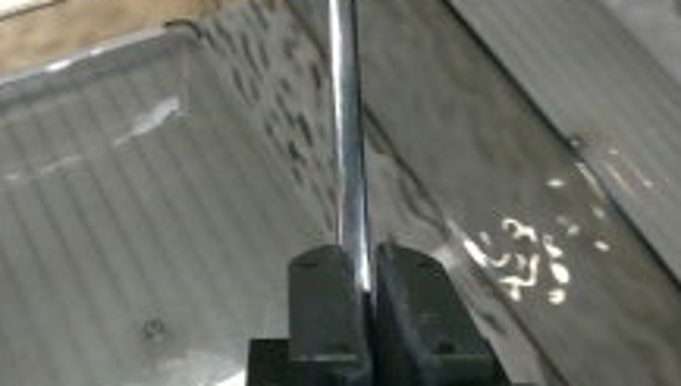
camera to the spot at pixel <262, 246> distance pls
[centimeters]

Close to 25.3 centimeters.

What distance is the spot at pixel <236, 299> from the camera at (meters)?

The depth is 0.240 meters.

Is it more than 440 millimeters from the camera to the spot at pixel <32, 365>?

No

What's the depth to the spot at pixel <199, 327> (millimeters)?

232 millimeters, roughly.

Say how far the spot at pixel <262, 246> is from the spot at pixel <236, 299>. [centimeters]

They're about 2.4 centimeters apart.

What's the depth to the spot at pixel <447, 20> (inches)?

9.1 inches from the camera.

